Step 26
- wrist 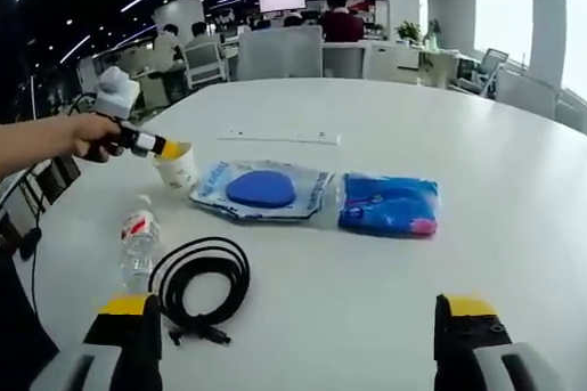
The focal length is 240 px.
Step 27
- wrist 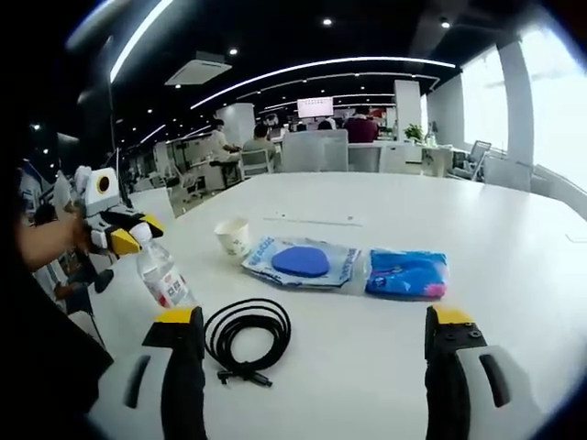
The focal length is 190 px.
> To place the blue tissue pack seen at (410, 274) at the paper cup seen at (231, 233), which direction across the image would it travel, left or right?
Left.
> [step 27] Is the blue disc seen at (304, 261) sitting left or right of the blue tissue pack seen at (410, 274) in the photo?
Left.
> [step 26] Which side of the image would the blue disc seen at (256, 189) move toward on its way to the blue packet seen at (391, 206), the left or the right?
Right.
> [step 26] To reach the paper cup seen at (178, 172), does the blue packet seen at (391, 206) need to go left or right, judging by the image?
Left.
